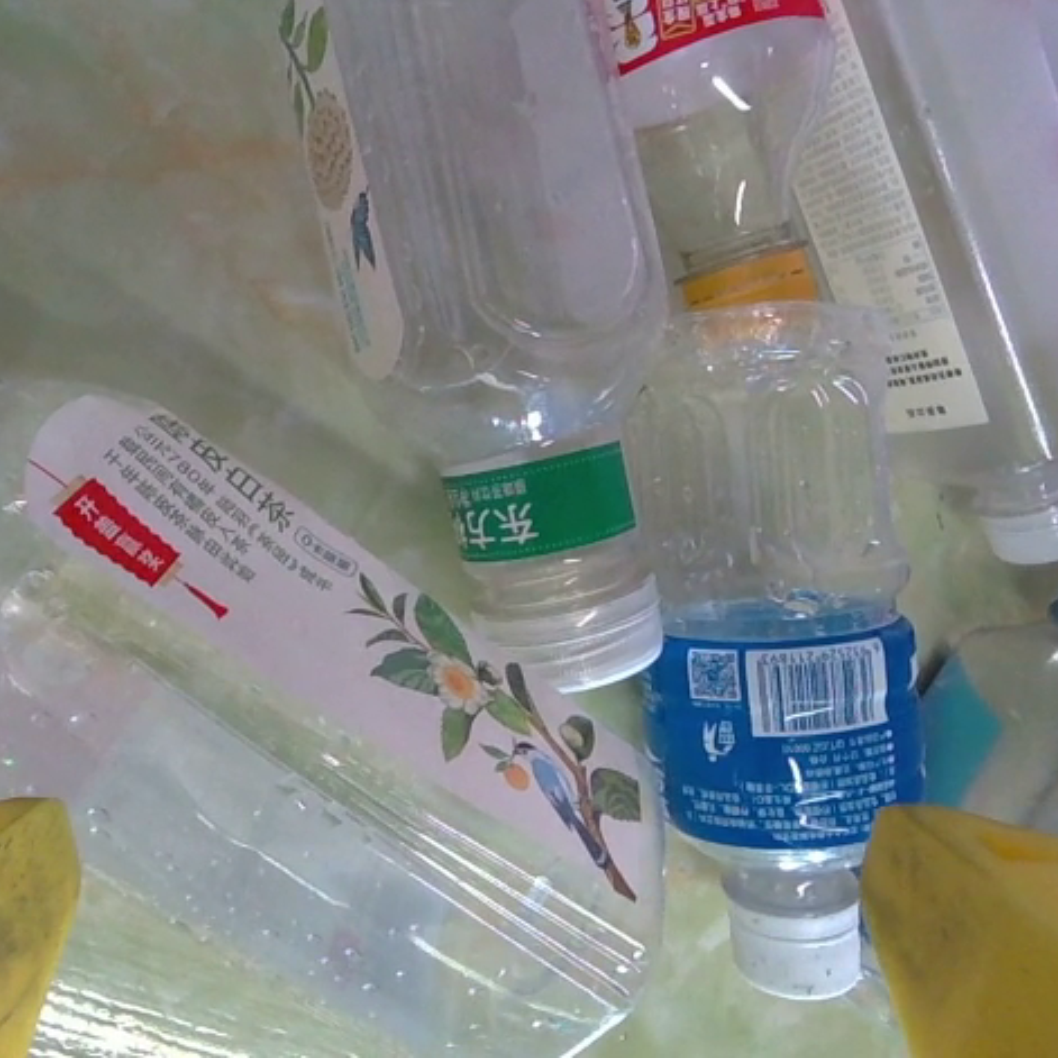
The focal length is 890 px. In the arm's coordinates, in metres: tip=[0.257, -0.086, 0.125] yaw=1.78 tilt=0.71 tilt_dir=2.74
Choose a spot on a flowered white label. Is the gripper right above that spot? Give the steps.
Flowered white label: at (320, 652)
Going straight down, the gripper lands at: (347, 728)
Gap right in the picture ≈ -0.002 m
Gap up in the picture ≈ 0.011 m
Picture right, in the arm's axes = (cos(yaw), sin(yaw)) = (cos(1.78), sin(1.78)) = (-0.208, 0.978)
Picture up, in the arm's axes = (-sin(yaw), cos(yaw)) = (-0.978, -0.208)
Move = gap right · picture right + gap up · picture up = -0.002 · (-0.208, 0.978) + 0.011 · (-0.978, -0.208) = (-0.010, -0.004) m
New position = tip + move = (0.257, -0.086) + (-0.010, -0.004) = (0.247, -0.090) m
Length of the move = √((-0.010)² + (-0.004)²) = 0.011 m
Lined up (within 0.02 m)? 0.011 < 0.02, so yes
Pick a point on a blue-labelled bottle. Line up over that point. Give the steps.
Blue-labelled bottle: at (785, 697)
Going straight down, the gripper lands at: (347, 728)
Gap right in the picture ≈ 0.102 m
Gap up in the picture ≈ -0.003 m
Picture right, in the arm's axes = (cos(yaw), sin(yaw)) = (cos(1.78), sin(1.78)) = (-0.208, 0.978)
Picture up, in the arm's axes = (-sin(yaw), cos(yaw)) = (-0.978, -0.208)
Move = gap right · picture right + gap up · picture up = 0.102 · (-0.208, 0.978) + (-0.003) · (-0.978, -0.208) = (-0.018, 0.100) m
New position = tip + move = (0.257, -0.086) + (-0.018, 0.100) = (0.239, 0.014) m
Length of the move = √((-0.018)² + 0.100²) = 0.102 m
Already lined up (within 0.02 m)? 0.102 ≥ 0.02, so no
